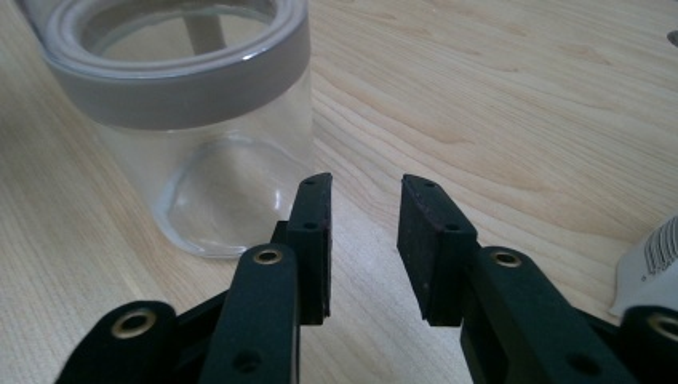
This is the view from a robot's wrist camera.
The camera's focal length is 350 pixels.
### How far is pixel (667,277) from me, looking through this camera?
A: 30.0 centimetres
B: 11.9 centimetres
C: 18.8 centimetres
B: 11.9 centimetres

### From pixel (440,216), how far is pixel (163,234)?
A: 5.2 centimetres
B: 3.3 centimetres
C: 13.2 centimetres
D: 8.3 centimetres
C: 13.2 centimetres

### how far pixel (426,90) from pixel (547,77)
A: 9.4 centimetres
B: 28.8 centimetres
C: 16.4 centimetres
A: 9.4 centimetres

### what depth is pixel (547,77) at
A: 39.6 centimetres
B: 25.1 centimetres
B: 25.1 centimetres

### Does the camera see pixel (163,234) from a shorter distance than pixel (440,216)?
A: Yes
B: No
B: No

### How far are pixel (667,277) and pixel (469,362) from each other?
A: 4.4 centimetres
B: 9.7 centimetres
B: 9.7 centimetres

